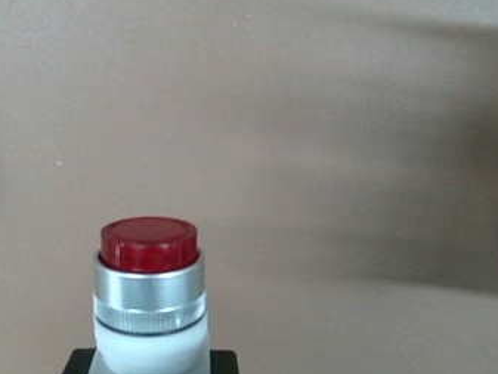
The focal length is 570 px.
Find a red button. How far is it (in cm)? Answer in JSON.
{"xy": [139, 246], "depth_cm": 12.9}
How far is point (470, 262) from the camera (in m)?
0.389
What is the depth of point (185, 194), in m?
0.374
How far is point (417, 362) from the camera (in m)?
0.407
